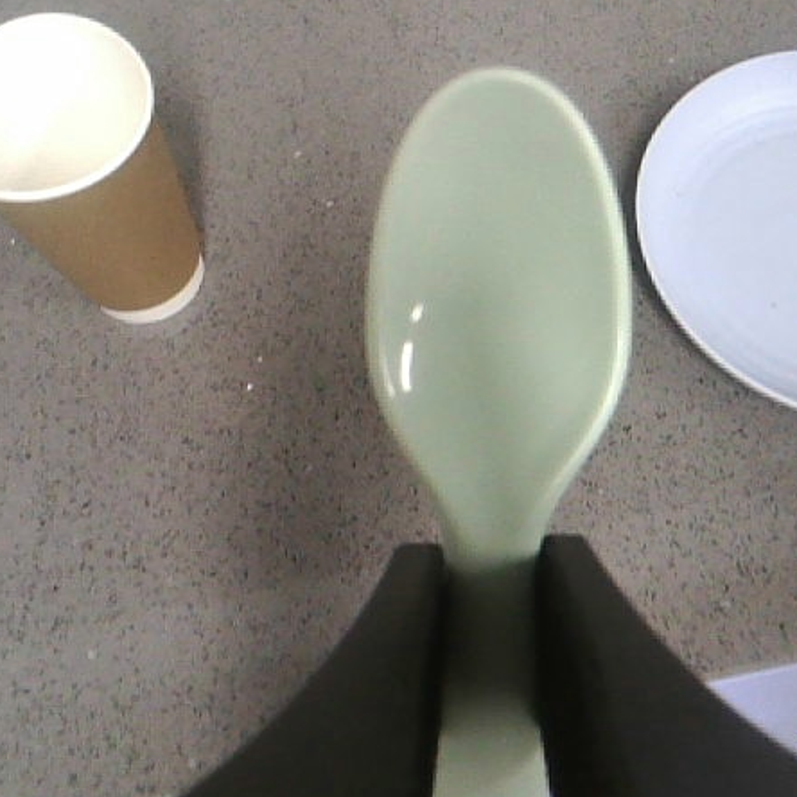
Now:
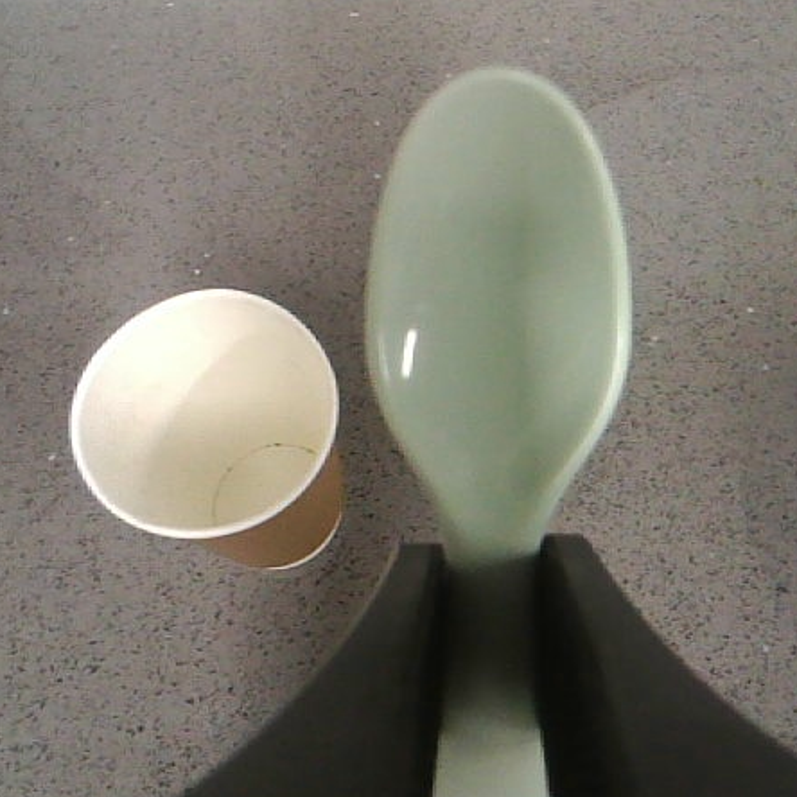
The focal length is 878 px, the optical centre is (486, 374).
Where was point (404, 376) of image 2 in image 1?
moved
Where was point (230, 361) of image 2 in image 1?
[72, 109]
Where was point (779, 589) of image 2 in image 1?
hidden
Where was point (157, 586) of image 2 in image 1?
[37, 343]
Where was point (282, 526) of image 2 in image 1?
[116, 212]
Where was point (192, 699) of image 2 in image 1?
[74, 427]
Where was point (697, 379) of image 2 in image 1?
hidden
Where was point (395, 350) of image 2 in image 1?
moved
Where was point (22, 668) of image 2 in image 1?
out of view
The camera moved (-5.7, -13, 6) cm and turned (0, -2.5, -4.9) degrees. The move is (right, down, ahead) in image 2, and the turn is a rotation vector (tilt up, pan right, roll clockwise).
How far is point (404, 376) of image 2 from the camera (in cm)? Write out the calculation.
Match in image 1: it moved, so can't triangulate
Depth ≈ 12.2 cm
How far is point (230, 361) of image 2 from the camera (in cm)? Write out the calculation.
Match in image 1: (72, 109)
Lens distortion: small
Corrected for the turn = (72, 109) rotated by (0, 2.5, 4.9) degrees = (141, 82)
Shift in y = 82 - 361 = -279 px
Pixels from centre = 82 - 374 = -292 px
Depth = (focal length × move down - pixels from centre × move ahead) / shift = (878 × (-13) - (-292) × 6) / (-279) = (-11414 - (-1752)) / (-279) = -9662 / (-279) = 34.6 cm
